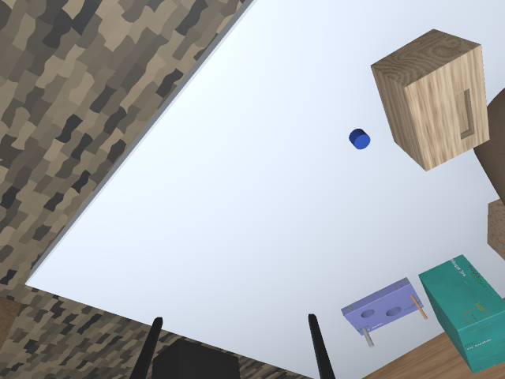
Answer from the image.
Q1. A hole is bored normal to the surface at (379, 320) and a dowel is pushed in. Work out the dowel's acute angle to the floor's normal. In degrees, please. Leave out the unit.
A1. 0

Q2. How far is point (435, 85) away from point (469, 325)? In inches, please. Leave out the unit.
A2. 13.0

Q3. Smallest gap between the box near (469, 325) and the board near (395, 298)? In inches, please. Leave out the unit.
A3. 0.5

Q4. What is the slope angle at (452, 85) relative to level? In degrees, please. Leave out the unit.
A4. 0

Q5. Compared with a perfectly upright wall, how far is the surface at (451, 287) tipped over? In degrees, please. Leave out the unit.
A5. 0

